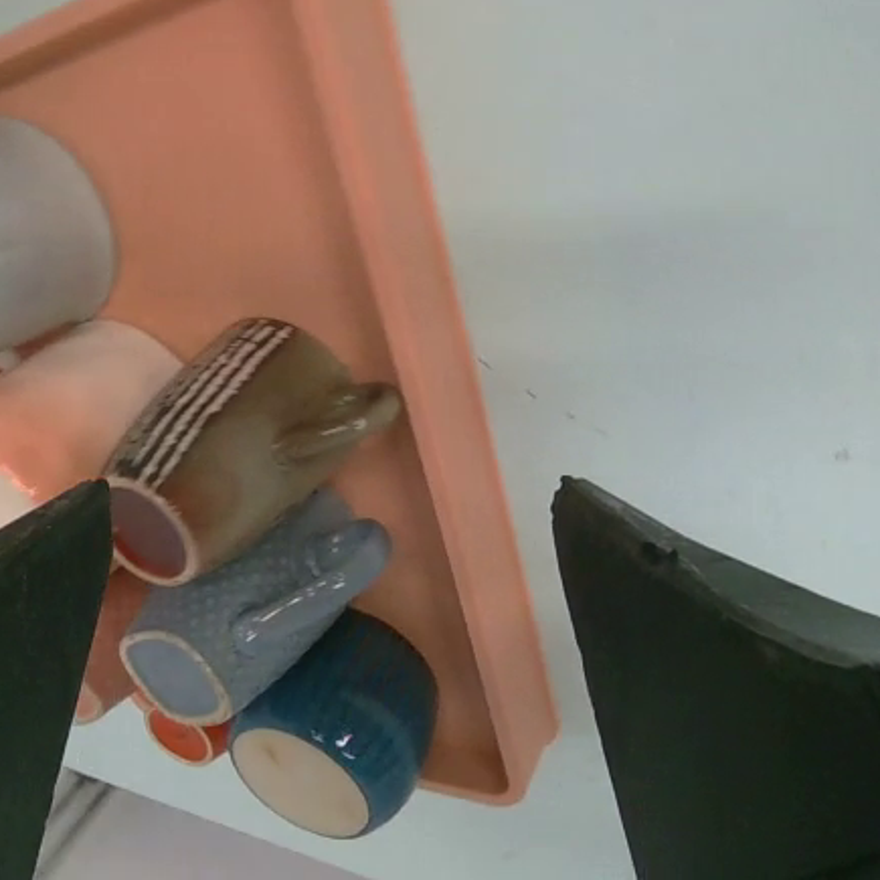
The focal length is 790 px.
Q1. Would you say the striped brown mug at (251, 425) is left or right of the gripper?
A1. left

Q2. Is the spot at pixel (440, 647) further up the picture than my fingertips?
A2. no

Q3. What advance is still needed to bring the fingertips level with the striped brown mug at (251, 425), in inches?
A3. about 3 in

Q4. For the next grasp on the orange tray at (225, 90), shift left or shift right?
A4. left

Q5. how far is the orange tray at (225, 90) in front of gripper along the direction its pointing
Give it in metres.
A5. about 0.16 m

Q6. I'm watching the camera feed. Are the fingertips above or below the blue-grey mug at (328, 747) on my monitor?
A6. above

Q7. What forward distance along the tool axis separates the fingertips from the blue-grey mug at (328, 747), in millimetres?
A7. about 7 mm

